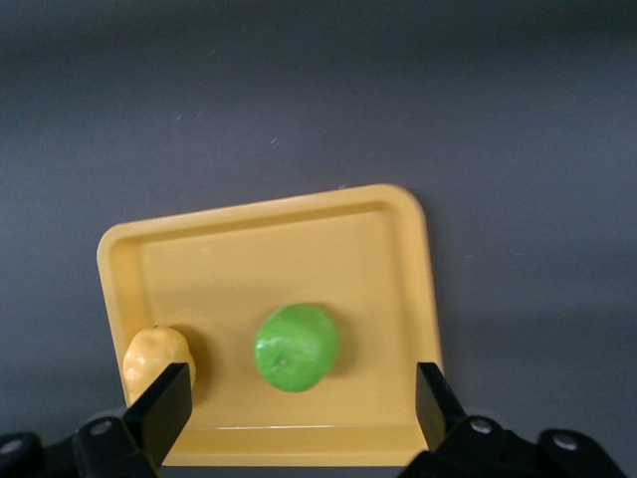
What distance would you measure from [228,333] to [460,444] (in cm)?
33.8

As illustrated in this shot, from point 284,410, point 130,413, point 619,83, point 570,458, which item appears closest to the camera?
point 570,458

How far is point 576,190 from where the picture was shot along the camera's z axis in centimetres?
33.1

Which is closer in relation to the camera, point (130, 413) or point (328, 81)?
point (130, 413)

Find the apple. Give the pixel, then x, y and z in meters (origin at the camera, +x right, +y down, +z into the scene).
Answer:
[297,348], at (-0.020, 0.091, 0.325)

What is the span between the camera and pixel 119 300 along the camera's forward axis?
0.40m

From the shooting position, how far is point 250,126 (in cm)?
37.4

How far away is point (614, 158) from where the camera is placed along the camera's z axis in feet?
1.06

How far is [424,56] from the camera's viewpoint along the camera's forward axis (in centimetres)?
33.8

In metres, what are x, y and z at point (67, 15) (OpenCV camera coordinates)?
(-0.261, -0.232, 0.393)

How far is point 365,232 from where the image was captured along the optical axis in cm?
36.5

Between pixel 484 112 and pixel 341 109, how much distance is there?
0.13 metres

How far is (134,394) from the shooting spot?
1.230ft

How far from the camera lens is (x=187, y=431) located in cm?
43.0

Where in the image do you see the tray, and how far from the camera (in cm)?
[299, 249], 37.9 cm

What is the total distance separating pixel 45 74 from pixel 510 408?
1.916ft

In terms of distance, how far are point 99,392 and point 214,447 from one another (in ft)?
0.52

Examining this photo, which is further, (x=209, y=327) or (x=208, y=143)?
(x=209, y=327)

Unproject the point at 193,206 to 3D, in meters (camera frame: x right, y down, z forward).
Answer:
(-0.131, -0.035, 0.395)
